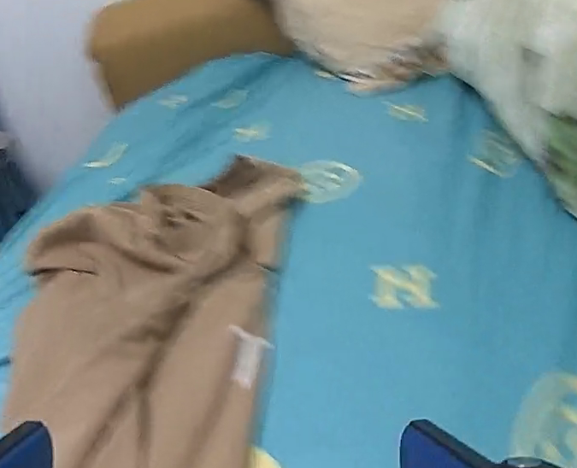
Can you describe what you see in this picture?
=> A brown garment lies on a bed covered with a blue sheet that has pale yellow letters and designs, with pale bedding or cushions at the far end.
For this photo, is pixel (334, 21) or pixel (148, 82) closer to the camera?
=> Pixel (334, 21)
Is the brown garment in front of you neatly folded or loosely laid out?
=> Loosely laid out and wrinkled
what's the real distance the turquoise patterned bedsheet located at (473, 348) to the long tan cotton trousers located at (150, 338)
In centimetres, please.
=> 22.6 cm
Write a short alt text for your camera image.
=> A brown garment lying on a blue patterned bedsheet.
